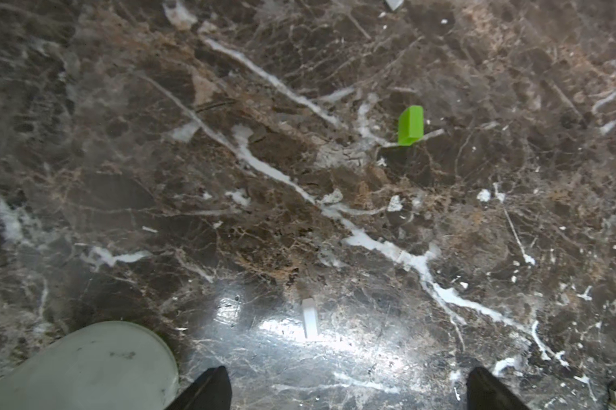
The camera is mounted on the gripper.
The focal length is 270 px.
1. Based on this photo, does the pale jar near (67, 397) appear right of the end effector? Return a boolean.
false
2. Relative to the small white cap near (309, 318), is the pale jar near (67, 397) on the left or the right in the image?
left
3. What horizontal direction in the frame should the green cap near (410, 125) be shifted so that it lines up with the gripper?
left
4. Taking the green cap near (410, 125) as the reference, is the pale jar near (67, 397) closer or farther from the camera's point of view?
closer
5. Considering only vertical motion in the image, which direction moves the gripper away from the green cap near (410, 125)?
down
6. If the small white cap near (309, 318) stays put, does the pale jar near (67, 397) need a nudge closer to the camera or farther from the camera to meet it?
farther
